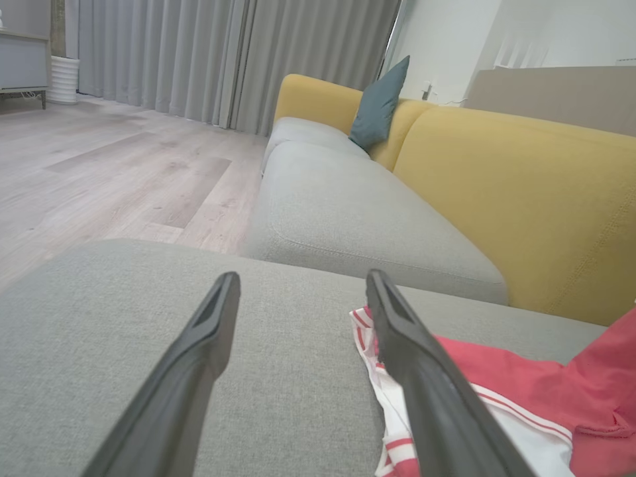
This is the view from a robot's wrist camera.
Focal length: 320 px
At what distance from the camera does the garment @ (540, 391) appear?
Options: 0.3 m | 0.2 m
0.3 m

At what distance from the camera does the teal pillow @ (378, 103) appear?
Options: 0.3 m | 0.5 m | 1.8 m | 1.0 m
1.8 m

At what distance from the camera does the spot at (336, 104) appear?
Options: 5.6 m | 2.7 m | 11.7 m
2.7 m

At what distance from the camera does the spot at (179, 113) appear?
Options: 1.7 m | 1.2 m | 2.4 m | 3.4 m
3.4 m

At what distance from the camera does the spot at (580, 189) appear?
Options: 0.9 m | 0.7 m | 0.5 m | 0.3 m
0.7 m

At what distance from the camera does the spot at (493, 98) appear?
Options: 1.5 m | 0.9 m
1.5 m

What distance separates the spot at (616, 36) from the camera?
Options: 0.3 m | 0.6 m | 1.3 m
1.3 m

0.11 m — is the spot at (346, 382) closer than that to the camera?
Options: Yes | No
No

